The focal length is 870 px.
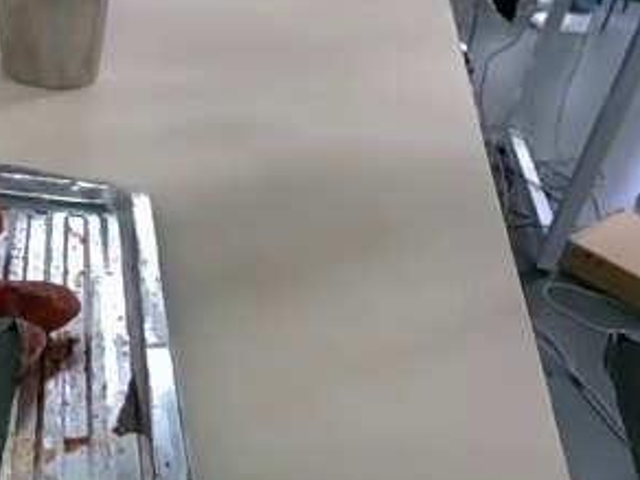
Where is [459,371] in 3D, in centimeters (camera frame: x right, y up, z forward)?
(4.3, -4.1, 27.0)

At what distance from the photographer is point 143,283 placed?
265 millimetres

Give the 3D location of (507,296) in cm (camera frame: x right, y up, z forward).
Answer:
(6.7, -2.1, 31.8)

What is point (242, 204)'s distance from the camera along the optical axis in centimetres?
33.1

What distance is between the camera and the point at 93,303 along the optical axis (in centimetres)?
25.2

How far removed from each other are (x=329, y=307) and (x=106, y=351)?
80 mm

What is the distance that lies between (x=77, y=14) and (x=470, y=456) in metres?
0.28

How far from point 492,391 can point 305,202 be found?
11.8 centimetres

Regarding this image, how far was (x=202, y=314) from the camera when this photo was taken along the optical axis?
0.859 feet

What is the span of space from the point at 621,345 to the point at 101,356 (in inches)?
6.35

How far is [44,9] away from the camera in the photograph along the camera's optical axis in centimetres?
38.7

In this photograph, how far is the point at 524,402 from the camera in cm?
26.3

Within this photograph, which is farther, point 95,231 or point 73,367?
point 95,231

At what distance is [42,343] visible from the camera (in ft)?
0.73

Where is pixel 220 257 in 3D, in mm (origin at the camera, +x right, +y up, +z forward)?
(-34, -6, 293)

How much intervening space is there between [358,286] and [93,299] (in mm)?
94

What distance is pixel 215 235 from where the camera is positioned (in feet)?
1.00

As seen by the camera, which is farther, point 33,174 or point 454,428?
point 33,174

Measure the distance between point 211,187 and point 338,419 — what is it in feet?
0.44

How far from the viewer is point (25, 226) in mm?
278

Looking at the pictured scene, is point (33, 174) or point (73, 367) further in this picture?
point (33, 174)
